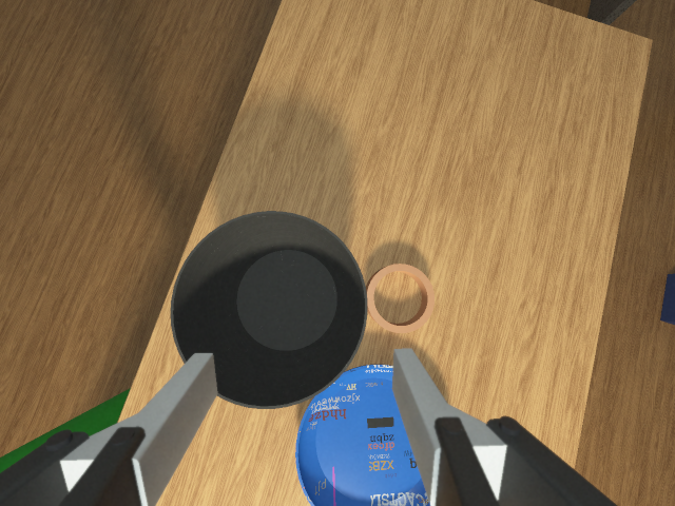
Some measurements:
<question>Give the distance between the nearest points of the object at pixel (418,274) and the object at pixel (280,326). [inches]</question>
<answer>1.1</answer>
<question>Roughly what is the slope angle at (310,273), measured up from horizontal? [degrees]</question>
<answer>0</answer>
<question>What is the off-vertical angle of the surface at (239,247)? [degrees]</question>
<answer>11</answer>
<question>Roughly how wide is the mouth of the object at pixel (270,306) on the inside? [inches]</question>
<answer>7.4</answer>
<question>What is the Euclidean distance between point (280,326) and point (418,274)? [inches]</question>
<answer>8.2</answer>
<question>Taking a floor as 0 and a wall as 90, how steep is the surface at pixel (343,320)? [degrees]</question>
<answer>75</answer>
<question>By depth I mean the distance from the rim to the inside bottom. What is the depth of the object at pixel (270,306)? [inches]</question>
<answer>4.9</answer>
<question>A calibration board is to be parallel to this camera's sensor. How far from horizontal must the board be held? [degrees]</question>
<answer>7</answer>
